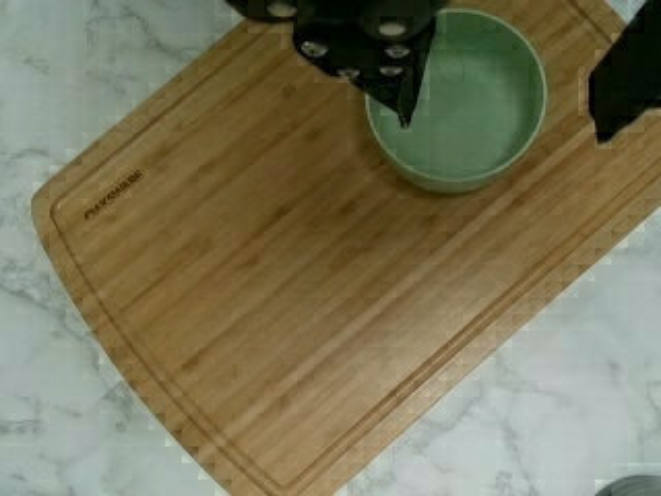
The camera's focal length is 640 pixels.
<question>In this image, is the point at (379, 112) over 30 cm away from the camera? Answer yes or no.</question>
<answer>Yes</answer>
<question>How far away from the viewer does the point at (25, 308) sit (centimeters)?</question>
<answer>That's 47.8 cm.</answer>
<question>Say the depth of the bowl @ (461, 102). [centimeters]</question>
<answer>44.1 cm, roughly.</answer>
